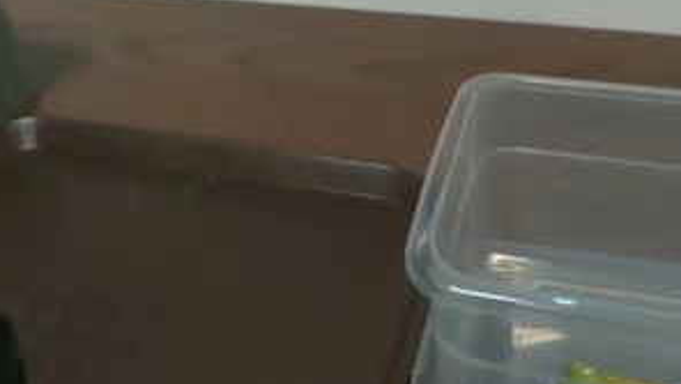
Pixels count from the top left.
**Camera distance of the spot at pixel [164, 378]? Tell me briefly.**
About 0.318 m from the camera.

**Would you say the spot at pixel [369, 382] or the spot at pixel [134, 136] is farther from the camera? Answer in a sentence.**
That's the spot at pixel [134, 136].

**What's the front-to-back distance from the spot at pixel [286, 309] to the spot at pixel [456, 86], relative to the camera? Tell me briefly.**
About 0.165 m further away.

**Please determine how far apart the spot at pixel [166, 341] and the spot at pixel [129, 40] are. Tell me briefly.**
Straight line: 0.337 m.

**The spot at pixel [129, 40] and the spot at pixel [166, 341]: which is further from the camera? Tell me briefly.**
Looks like the spot at pixel [129, 40].

